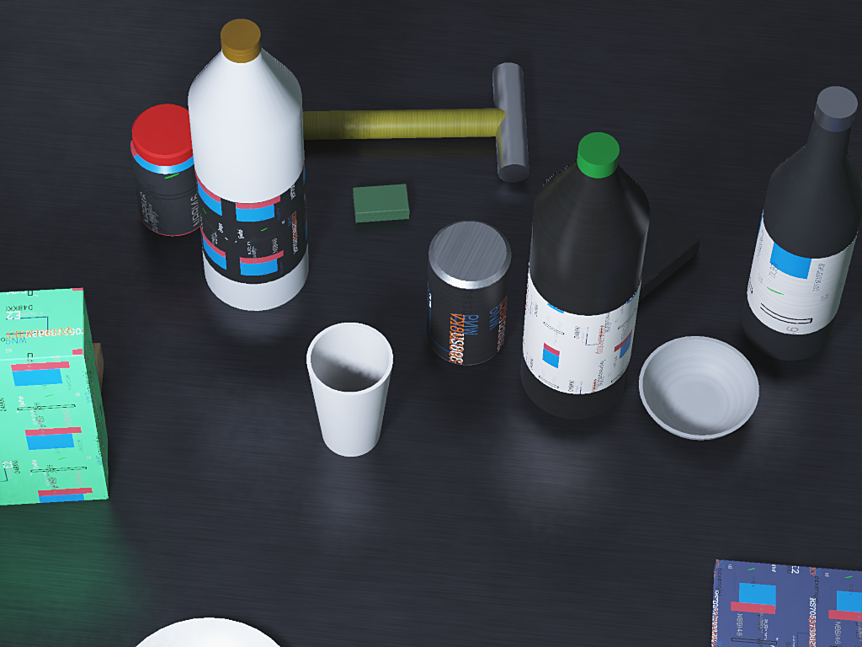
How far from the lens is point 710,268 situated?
2.322 meters

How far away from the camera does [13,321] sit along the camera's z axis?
202.6 centimetres

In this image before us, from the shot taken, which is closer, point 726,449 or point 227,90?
point 227,90

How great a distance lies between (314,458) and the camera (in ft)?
7.268

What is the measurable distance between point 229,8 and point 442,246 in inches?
16.06

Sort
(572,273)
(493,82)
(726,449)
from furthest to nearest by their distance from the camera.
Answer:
1. (493,82)
2. (726,449)
3. (572,273)

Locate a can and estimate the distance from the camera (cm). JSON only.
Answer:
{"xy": [468, 291], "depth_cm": 216.9}

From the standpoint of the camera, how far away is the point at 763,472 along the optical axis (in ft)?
7.266

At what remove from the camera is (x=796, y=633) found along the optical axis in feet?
6.944

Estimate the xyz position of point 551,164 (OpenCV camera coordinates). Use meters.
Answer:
(0.105, -0.138, 2.378)

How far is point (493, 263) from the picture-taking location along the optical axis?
85.58 inches

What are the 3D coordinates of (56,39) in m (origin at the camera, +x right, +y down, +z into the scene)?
(-0.333, -0.253, 2.445)

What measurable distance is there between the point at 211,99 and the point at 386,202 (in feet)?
0.942

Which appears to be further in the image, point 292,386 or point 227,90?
point 292,386

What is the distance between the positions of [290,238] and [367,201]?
0.129 metres

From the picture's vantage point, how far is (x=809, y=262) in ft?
7.057

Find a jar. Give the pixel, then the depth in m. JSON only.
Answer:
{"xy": [165, 170], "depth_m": 2.248}

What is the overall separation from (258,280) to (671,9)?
0.488 meters

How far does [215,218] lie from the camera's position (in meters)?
2.195
